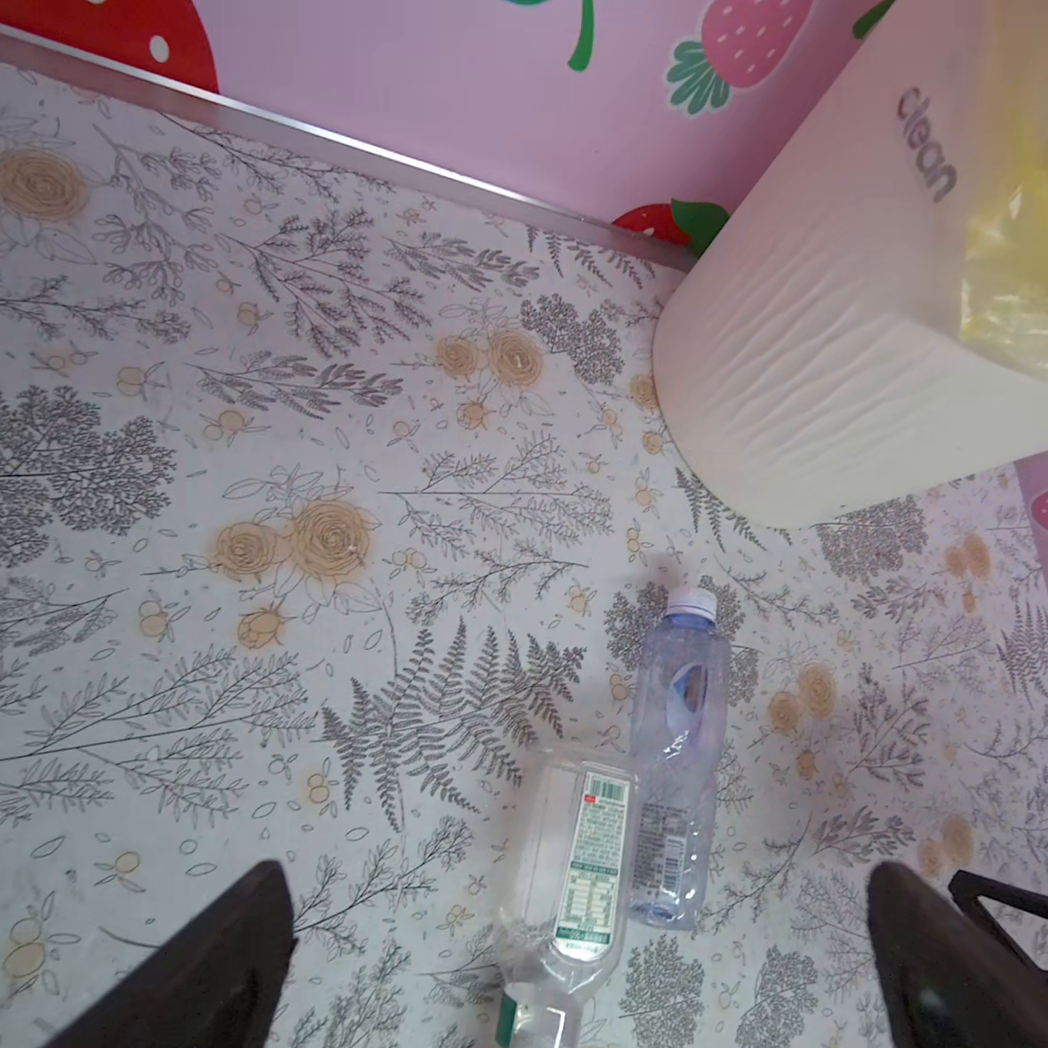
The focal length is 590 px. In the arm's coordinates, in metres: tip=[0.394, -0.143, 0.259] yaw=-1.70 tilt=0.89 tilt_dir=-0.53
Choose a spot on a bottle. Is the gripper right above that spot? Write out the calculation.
Bottle: at (682, 667)
Spot straight below the gripper: (371, 816)
Error right in the picture: about 0.165 m
Error up in the picture: about 0.074 m
Picture right, in the arm's axes = (cos(yaw), sin(yaw)) = (cos(-1.70), sin(-1.70)) = (-0.129, -0.992)
Picture up, in the arm's axes = (-sin(yaw), cos(yaw)) = (0.992, -0.129)
Move = error right * picture right + error up * picture up = 0.165 * (-0.129, -0.992) + 0.074 * (0.992, -0.129) = (0.052, -0.173) m
New position = tip + move = (0.394, -0.143) + (0.052, -0.173) = (0.446, -0.316) m
Length of the move = sqrt(0.052^2 + (-0.173)^2) = 0.181 m
Lined up (within 0.02 m)? 0.181 >= 0.02, so no
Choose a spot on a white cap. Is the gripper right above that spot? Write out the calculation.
White cap: at (689, 601)
Spot straight below the gripper: (371, 816)
Error right in the picture: about 0.177 m
Error up in the picture: about 0.116 m
Picture right, in the arm's axes = (cos(yaw), sin(yaw)) = (cos(-1.70), sin(-1.70)) = (-0.129, -0.992)
Picture up, in the arm's axes = (-sin(yaw), cos(yaw)) = (0.992, -0.129)
Move = error right * picture right + error up * picture up = 0.177 * (-0.129, -0.992) + 0.116 * (0.992, -0.129) = (0.092, -0.191) m
New position = tip + move = (0.394, -0.143) + (0.092, -0.191) = (0.486, -0.334) m
Length of the move = sqrt(0.092^2 + (-0.191)^2) = 0.212 m
Lined up (within 0.02 m)? 0.212 >= 0.02, so no
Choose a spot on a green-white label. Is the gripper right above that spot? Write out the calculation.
Green-white label: at (600, 825)
Spot straight below the gripper: (371, 816)
Error right in the picture: about 0.102 m
Error up in the picture: about -0.005 m
Picture right, in the arm's axes = (cos(yaw), sin(yaw)) = (cos(-1.70), sin(-1.70)) = (-0.129, -0.992)
Picture up, in the arm's axes = (-sin(yaw), cos(yaw)) = (0.992, -0.129)
Move = error right * picture right + error up * picture up = 0.102 * (-0.129, -0.992) + (-0.005) * (0.992, -0.129) = (-0.018, -0.101) m
New position = tip + move = (0.394, -0.143) + (-0.018, -0.101) = (0.376, -0.244) m
Length of the move = sqrt((-0.018)^2 + (-0.101)^2) = 0.103 m
Lined up (within 0.02 m)? 0.103 >= 0.02, so no
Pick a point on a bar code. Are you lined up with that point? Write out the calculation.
Bar code: at (676, 840)
Spot straight below the gripper: (371, 816)
Error right in the picture: about 0.151 m
Error up in the picture: about -0.014 m
Picture right, in the arm's axes = (cos(yaw), sin(yaw)) = (cos(-1.70), sin(-1.70)) = (-0.129, -0.992)
Picture up, in the arm's axes = (-sin(yaw), cos(yaw)) = (0.992, -0.129)
Move = error right * picture right + error up * picture up = 0.151 * (-0.129, -0.992) + (-0.014) * (0.992, -0.129) = (-0.033, -0.148) m
New position = tip + move = (0.394, -0.143) + (-0.033, -0.148) = (0.361, -0.291) m
Length of the move = sqrt((-0.033)^2 + (-0.148)^2) = 0.152 m
Lined up (within 0.02 m)? 0.152 >= 0.02, so no
